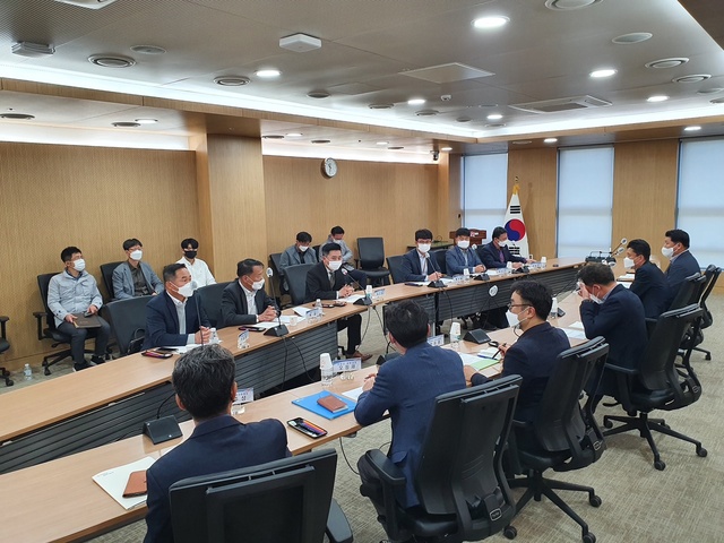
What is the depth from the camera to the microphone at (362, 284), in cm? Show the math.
Opposite edges: (342, 267), (371, 302)
True size across the line of sight ≈ 43.3 cm
Size in the image = √((371 − 342)² + (302 − 267)²) = 45 px
Focal length ≈ 540 px
Depth = focal length × true size / size in the image = 540 × 43.3 / 45 = 519.6 cm
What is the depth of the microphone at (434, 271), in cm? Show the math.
Opposite edges: (434, 252), (432, 285)
True size across the line of sight ≈ 36.2 cm
Size in the image = √((434 − 432)² + (285 − 252)²) = 33 px
Depth = focal length × true size / size in the image = 540 × 36.2 / 33 = 592.4 cm
